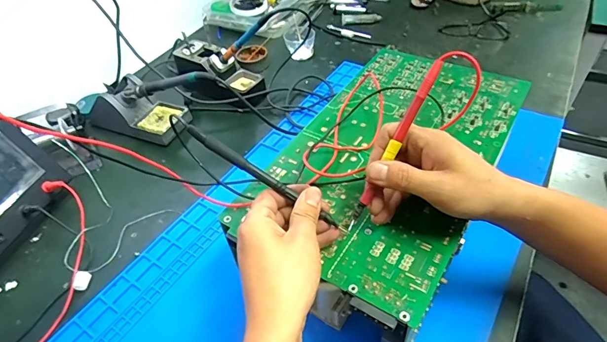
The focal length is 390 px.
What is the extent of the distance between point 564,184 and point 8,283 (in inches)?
61.32

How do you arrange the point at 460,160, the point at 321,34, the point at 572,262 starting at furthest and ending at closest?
the point at 321,34 → the point at 572,262 → the point at 460,160

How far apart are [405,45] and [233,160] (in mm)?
636

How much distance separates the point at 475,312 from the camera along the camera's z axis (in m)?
0.421

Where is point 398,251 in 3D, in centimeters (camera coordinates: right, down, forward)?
(8.5, 7.2, 35.1)

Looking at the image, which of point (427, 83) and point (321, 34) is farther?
point (321, 34)

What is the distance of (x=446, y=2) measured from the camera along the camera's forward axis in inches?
37.07

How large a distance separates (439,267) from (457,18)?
28.19 inches

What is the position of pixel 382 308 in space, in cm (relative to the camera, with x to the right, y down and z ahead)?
(6.3, 11.0, 31.6)

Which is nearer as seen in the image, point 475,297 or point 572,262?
point 572,262

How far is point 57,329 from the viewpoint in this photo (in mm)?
454

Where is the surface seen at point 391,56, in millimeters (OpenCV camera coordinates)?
(131, -172, 588)

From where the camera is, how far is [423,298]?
319mm

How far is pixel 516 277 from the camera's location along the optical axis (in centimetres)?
44.7

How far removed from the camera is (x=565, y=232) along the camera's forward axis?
1.103 ft

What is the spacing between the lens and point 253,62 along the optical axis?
0.818m

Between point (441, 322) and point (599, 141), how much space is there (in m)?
1.691

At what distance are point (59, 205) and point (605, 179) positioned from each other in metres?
1.570

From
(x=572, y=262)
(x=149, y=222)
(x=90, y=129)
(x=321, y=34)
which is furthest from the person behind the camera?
(x=321, y=34)

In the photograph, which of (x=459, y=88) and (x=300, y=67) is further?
(x=300, y=67)

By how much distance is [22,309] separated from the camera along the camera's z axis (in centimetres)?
47.8

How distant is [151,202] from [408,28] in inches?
26.26

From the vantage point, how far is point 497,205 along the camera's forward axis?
32.4 cm
